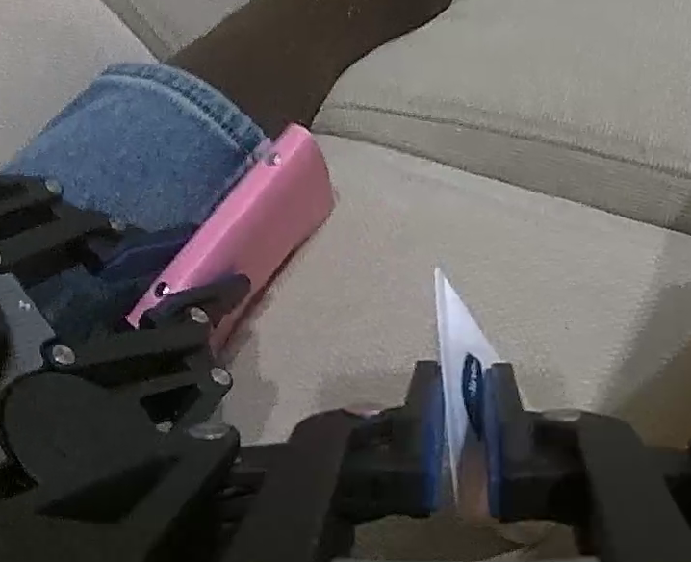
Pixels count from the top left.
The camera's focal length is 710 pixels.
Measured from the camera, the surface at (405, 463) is 93 mm away.
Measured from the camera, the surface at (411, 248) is 313 mm away.
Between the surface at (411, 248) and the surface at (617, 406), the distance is 114 mm.
